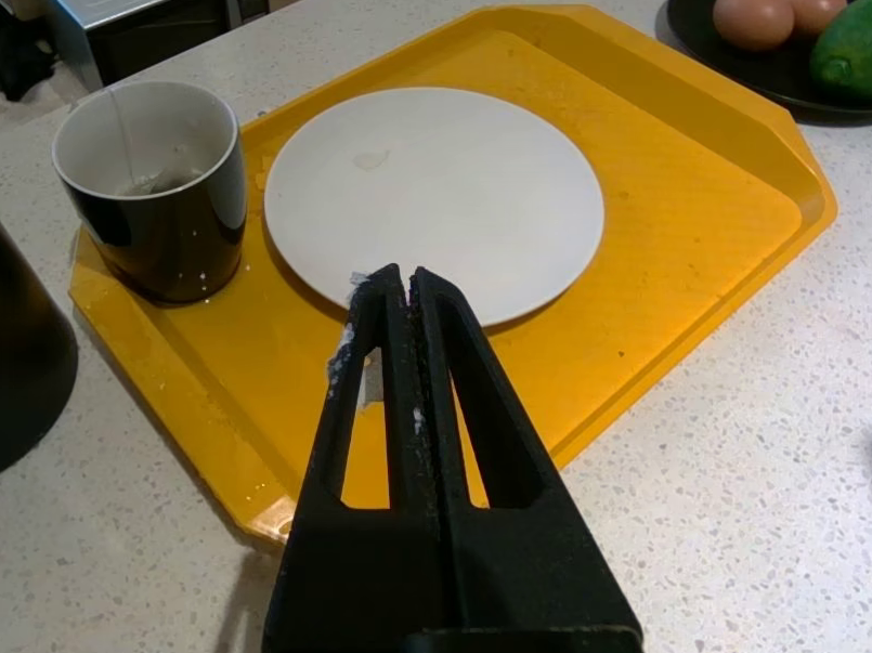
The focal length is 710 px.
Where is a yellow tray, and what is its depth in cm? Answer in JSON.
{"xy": [717, 191], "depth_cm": 45.4}
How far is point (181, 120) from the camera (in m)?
0.373
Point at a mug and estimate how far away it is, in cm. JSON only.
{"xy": [145, 147], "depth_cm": 38.0}
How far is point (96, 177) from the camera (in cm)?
36.6
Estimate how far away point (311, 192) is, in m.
0.438
